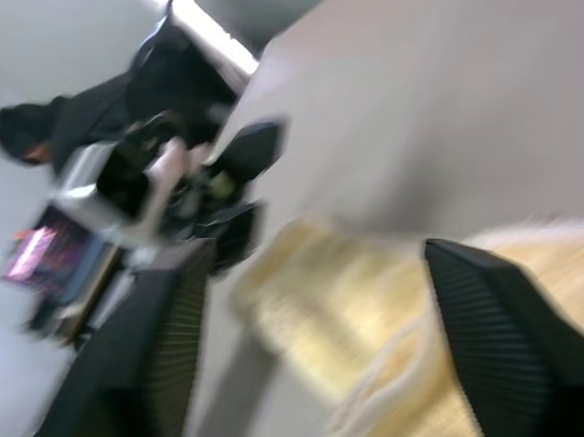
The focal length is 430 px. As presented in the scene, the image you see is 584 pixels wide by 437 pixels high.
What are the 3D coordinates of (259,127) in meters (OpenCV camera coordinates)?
(-0.021, -0.057, 0.267)

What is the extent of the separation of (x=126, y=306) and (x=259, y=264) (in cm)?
28.8

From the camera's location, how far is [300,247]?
33.9 centimetres

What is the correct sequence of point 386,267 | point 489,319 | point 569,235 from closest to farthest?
point 489,319, point 569,235, point 386,267

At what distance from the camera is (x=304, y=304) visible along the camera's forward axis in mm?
303

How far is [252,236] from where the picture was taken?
225 millimetres

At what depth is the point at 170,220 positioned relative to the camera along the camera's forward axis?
10.62 inches

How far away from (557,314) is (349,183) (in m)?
0.289

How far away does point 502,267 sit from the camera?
80 mm

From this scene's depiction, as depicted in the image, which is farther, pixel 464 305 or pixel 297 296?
pixel 297 296

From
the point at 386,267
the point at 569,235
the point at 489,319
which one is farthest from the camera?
the point at 386,267

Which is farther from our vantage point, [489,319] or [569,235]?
[569,235]

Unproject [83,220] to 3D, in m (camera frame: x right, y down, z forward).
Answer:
(-0.125, 0.001, 0.249)

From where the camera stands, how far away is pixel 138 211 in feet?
0.865

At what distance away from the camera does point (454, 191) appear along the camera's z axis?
265mm

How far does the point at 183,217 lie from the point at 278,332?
0.110 meters

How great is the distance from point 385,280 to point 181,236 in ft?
0.420

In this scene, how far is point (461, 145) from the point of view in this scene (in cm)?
28.1

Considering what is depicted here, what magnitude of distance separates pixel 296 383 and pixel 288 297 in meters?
0.062

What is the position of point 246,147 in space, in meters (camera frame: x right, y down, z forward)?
(-0.030, -0.046, 0.273)

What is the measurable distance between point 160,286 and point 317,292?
23.6 centimetres

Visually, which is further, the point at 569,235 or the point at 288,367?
the point at 288,367

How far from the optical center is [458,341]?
0.088m
